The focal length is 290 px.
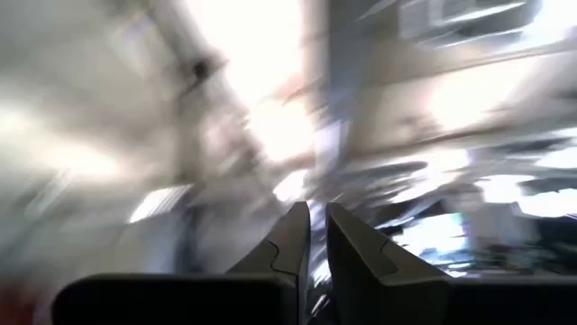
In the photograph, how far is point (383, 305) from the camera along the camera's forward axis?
0.059 metres

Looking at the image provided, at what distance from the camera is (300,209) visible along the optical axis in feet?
0.328

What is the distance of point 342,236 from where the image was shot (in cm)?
8.4

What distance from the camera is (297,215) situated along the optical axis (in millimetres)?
93

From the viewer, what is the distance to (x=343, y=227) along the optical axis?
3.41 inches

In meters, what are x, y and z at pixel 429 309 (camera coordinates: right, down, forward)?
(0.021, 0.022, 0.043)

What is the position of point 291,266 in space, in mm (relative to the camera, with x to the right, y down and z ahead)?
(0, 22, 61)

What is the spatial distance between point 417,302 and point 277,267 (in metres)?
0.027

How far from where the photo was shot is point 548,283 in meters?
0.036

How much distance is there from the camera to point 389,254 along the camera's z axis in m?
0.067

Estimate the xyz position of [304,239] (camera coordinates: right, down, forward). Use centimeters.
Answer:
(0.3, 2.0, 7.5)

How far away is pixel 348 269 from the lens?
8.1 centimetres

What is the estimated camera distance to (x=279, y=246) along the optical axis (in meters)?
0.070
